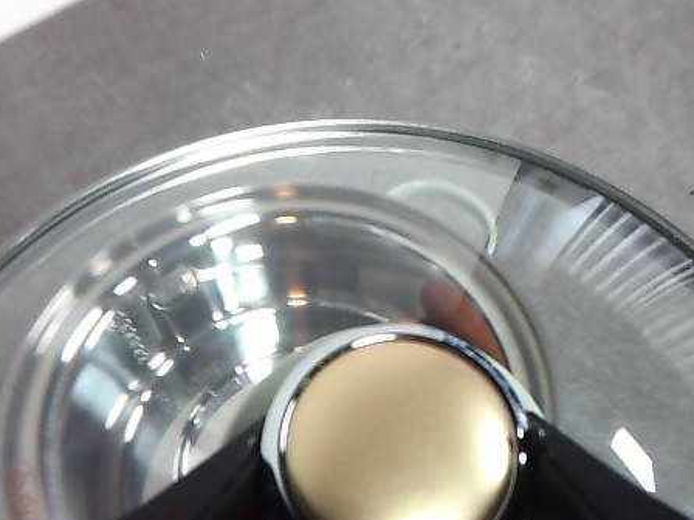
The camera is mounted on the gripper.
Q1. Is the point at (419, 364) located more distant from the camera compared to the point at (609, 234)? Answer yes or no.
A1. no

Q2. Estimate the distance from the camera to the point at (37, 206). In inches, please. Round it. Write numbers in words.
A2. twenty-one inches

Q3. Which is further off, the point at (580, 127) or the point at (639, 223)?
A3. the point at (580, 127)

Q4. what depth is the point at (59, 133) at
In inches, please. Round it. Write numbers in words.
A4. twenty-three inches

